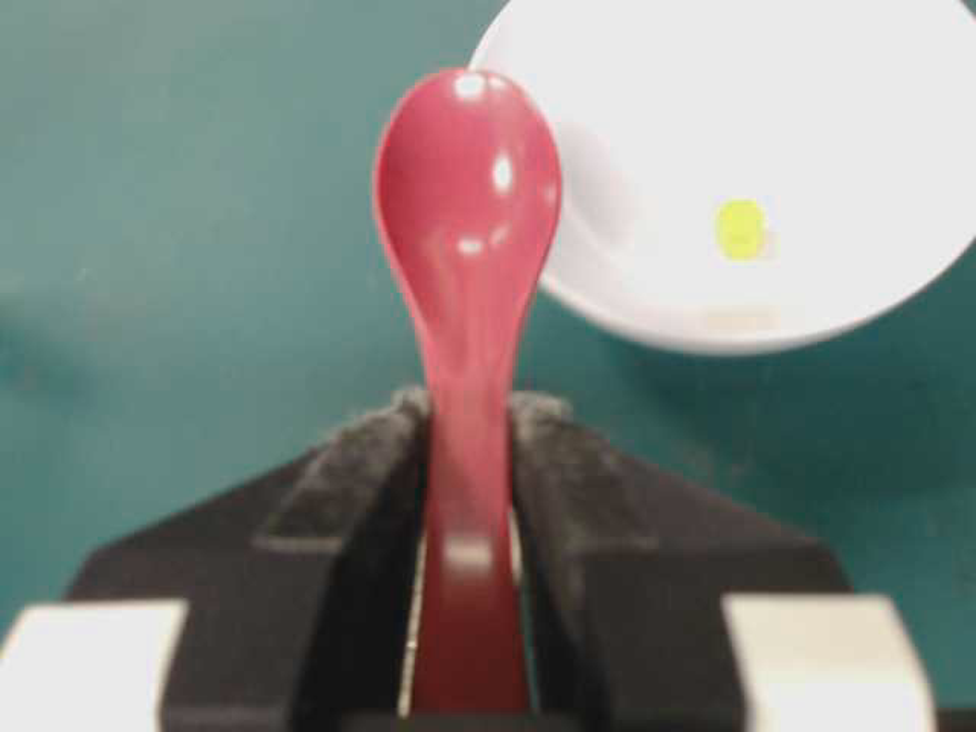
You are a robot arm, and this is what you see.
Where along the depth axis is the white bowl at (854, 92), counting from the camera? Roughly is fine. 33cm
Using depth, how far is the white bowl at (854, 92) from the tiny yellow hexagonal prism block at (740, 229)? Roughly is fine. 7cm
